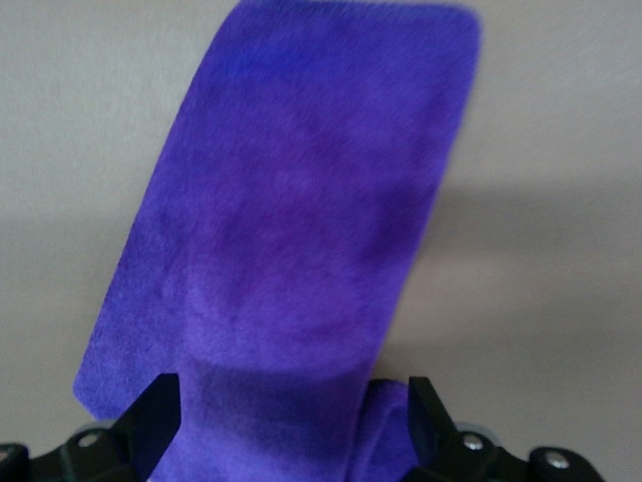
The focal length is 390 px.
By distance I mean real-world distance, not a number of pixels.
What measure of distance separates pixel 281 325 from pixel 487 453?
8.2 centimetres

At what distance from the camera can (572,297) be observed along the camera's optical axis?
0.553 ft

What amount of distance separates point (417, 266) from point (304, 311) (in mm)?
54

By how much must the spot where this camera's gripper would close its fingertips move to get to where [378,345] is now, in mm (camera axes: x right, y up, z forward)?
(35, 14, 9)

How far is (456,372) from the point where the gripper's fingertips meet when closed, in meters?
0.074

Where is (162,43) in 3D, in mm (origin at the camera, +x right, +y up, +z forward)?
(-65, 80, 156)

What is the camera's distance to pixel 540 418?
0.182 metres

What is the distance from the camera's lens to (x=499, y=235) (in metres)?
0.165

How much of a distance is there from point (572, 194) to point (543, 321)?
57 millimetres

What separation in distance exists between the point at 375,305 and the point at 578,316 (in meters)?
0.091

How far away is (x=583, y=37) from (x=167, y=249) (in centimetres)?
18.4

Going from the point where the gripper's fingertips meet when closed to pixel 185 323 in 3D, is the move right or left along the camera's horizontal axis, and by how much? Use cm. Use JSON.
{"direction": "left", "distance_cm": 4.6}

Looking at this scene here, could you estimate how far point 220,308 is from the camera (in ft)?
0.504

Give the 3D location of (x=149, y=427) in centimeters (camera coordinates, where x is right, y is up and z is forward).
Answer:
(-5.6, -5.9, 12.4)

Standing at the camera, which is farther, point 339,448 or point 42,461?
point 339,448

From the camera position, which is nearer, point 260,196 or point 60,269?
point 260,196

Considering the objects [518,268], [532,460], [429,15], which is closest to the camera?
[532,460]

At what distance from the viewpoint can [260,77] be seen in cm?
15.2

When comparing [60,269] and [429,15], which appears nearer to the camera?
[429,15]

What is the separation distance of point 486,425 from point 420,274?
83 mm

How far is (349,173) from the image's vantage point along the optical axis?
0.156 metres

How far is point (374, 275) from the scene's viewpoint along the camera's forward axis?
0.164 meters

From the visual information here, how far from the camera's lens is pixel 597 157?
0.510 ft

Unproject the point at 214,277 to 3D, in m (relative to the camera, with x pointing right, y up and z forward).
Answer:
(-0.044, -0.014, 0.155)

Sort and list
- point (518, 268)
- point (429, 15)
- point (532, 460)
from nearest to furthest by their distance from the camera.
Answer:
point (532, 460)
point (429, 15)
point (518, 268)

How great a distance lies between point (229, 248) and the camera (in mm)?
156

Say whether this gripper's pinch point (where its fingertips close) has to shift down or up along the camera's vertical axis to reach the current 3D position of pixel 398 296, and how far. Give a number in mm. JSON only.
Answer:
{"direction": "up", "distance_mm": 36}
